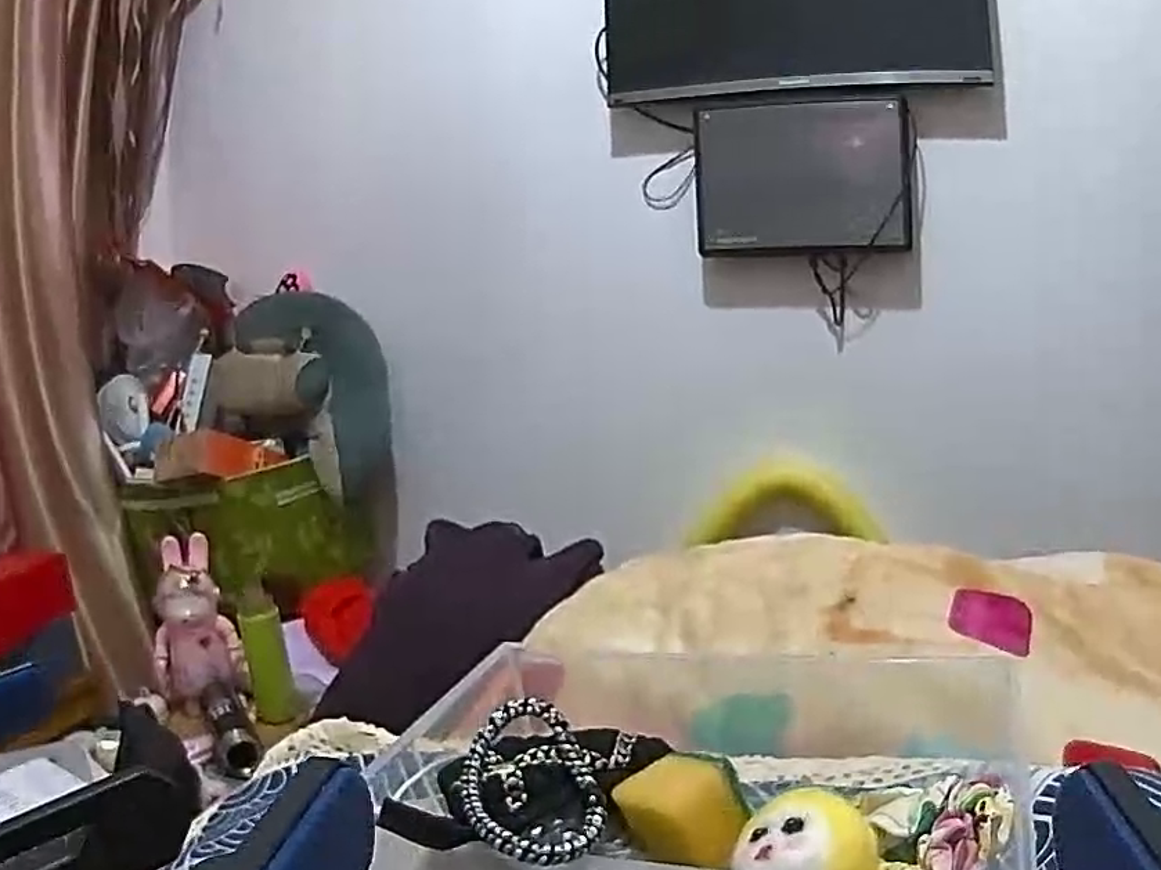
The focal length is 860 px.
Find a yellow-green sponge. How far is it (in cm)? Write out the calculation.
Location: (678, 807)
Edge pixels: (631, 841), (736, 791)
Apparent size = sqrt((736 - 631)^2 + (841 - 791)^2) = 116 px
True size: about 3.4 cm
Depth = focal length * true size / apparent size = 860 * 3.4 / 116 = 25.2 cm
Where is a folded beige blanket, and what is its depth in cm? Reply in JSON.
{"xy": [872, 606], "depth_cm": 69.7}
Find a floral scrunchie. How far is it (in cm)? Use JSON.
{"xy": [962, 820], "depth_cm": 21.2}
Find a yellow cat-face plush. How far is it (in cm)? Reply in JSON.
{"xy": [803, 848], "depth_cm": 21.5}
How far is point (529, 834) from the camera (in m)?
0.23
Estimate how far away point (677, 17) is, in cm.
117.9
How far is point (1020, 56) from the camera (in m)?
1.13
